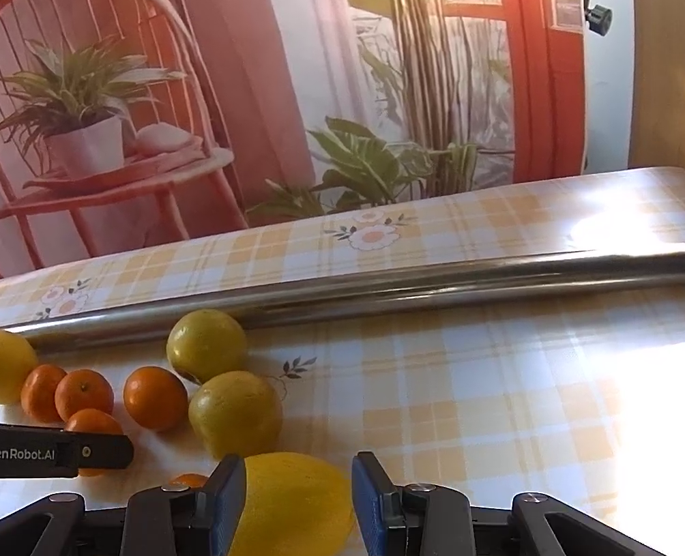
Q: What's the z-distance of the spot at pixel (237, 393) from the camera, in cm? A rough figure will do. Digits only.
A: 23
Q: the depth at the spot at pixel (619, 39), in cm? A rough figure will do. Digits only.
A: 69
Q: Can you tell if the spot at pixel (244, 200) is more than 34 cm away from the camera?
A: Yes
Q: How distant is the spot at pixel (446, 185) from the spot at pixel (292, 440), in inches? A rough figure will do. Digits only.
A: 20
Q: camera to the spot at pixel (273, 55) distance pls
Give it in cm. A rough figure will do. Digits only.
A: 62
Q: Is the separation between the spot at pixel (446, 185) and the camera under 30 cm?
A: No
